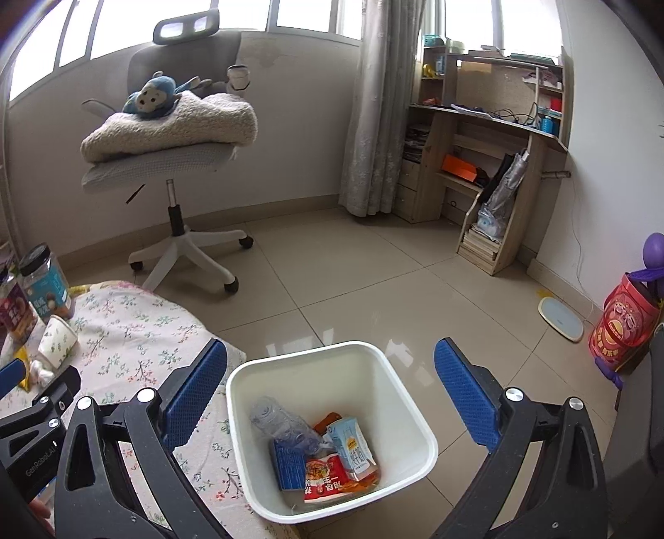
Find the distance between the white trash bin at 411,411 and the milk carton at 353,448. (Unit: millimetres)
167 mm
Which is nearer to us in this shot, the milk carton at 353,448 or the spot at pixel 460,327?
the milk carton at 353,448
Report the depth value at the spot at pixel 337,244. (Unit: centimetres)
120.3 cm
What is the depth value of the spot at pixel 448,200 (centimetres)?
160.0 cm
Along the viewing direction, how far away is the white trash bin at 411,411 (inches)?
11.1 in
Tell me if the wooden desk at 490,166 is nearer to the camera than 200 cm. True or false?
true
